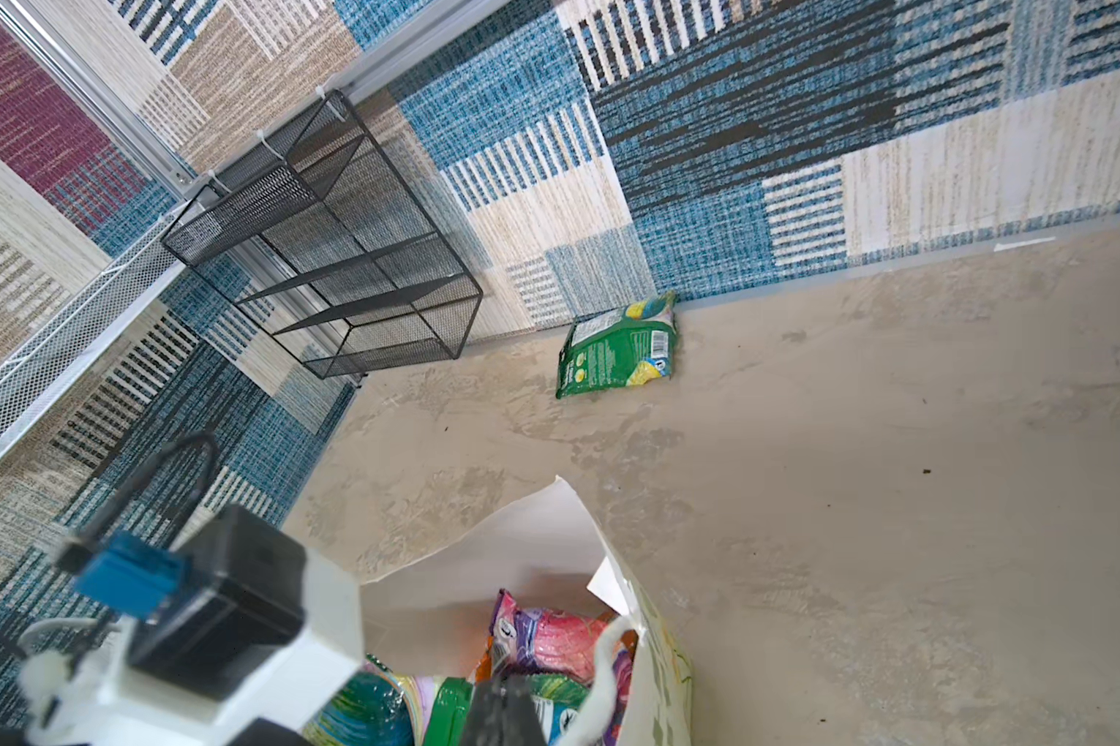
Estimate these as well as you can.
Operator: What is the true length of the green packet seen at [617, 352], not its size in pixels?
Robot: 14.6 centimeters
Operator: What's the camera's distance to the green packet seen at [617, 352]?
Robot: 59.3 centimeters
